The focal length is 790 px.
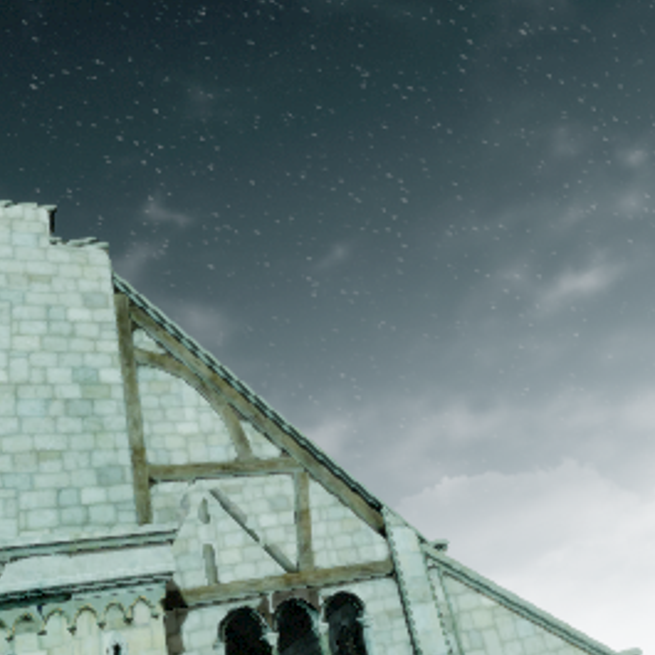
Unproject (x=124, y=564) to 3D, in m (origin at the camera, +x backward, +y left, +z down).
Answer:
(-12.87, 3.05, 3.76)

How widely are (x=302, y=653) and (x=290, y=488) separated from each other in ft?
22.9

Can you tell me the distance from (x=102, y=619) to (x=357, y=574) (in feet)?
16.1

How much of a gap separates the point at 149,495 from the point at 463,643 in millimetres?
6697

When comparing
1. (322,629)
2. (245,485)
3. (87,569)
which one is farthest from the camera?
(245,485)

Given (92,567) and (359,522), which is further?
(359,522)

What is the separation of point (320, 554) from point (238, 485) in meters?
2.07

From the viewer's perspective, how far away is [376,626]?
49.1ft

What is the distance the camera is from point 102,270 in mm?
16497

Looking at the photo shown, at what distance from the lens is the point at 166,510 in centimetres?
1486

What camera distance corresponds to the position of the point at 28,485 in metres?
13.7

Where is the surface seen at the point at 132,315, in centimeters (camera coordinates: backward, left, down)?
(-1684, 378, -18)

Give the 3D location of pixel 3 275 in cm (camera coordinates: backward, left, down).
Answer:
(-1566, 575, -88)

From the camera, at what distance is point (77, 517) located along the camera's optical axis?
1364 cm

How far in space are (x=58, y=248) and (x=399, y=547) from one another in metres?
8.90

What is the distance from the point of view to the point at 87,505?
45.3 ft

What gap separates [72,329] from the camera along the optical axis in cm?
1555

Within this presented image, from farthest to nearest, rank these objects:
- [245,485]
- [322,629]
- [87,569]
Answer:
[245,485]
[322,629]
[87,569]

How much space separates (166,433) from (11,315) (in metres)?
3.44

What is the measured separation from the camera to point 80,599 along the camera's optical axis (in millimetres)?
12528

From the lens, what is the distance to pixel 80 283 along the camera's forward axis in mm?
16166

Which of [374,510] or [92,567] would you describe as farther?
[374,510]
